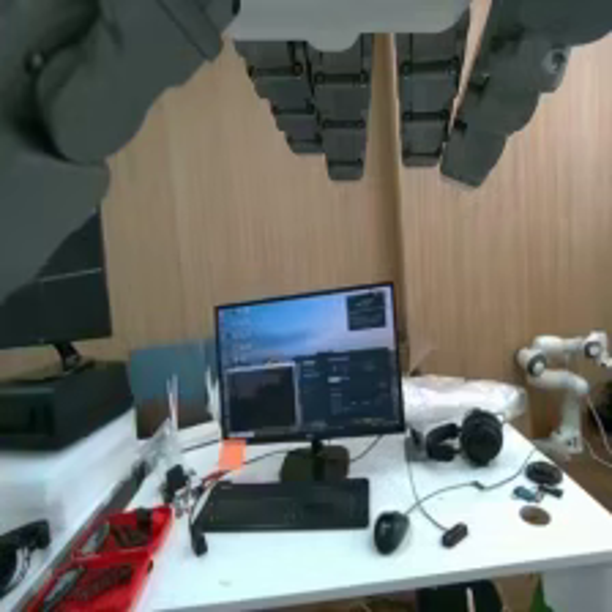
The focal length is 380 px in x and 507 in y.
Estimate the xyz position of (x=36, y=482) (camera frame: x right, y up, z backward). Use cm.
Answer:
(-72.4, -35.5, -98.4)

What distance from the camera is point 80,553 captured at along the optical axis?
0.872 m

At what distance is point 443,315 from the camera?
2549 millimetres

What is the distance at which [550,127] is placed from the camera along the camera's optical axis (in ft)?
8.248

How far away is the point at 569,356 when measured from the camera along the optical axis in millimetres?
2464

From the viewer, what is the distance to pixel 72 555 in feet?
2.841

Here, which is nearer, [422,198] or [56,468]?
[56,468]

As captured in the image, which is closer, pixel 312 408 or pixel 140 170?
pixel 312 408

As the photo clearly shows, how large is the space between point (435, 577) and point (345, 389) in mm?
441

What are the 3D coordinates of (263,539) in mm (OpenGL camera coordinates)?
(-109, -417, -878)

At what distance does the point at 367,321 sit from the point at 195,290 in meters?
2.040

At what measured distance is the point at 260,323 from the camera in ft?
3.695

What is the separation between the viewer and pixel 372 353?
3.493ft

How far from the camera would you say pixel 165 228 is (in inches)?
110.60

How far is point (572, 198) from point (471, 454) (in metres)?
2.232

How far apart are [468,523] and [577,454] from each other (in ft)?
7.196

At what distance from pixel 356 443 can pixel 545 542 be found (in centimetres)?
57.4

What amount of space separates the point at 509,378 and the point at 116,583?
2569 mm

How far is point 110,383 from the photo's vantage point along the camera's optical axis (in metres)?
1.251

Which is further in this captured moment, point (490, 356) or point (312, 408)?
point (490, 356)

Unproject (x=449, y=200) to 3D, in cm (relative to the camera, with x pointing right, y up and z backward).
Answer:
(93.9, 52.8, -251.7)
